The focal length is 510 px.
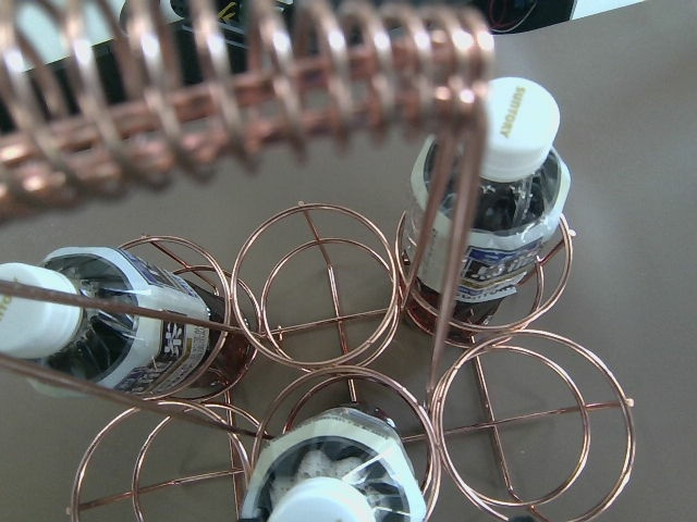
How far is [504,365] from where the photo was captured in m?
0.347

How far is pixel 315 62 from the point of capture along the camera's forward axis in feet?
0.319

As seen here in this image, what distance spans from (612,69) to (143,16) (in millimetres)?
419

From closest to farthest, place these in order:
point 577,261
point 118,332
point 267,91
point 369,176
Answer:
point 267,91 < point 118,332 < point 577,261 < point 369,176

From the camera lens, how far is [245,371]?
0.356 m

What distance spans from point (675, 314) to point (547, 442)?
12.6 centimetres

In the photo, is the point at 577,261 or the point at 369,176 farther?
the point at 369,176

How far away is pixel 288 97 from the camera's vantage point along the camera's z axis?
95 mm

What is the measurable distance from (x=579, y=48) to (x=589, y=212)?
147 millimetres

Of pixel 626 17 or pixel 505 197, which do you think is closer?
pixel 505 197

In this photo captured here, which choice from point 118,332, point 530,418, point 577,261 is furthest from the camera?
point 577,261

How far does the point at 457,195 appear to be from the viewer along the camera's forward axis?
17.1 cm

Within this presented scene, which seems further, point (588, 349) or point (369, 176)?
point (369, 176)

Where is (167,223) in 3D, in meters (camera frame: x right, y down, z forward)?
(-0.144, -0.032, 0.402)

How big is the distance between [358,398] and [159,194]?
22.7 cm

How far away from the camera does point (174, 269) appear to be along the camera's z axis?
390 mm

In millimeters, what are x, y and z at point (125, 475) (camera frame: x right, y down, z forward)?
(-154, 146, 348)

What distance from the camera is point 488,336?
0.346m

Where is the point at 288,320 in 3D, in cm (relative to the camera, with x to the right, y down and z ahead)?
(-4.5, 4.1, 37.1)

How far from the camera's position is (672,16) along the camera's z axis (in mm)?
418

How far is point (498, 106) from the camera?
0.178 meters

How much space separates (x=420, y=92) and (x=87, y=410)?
36.1 cm

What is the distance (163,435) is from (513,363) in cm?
24.7
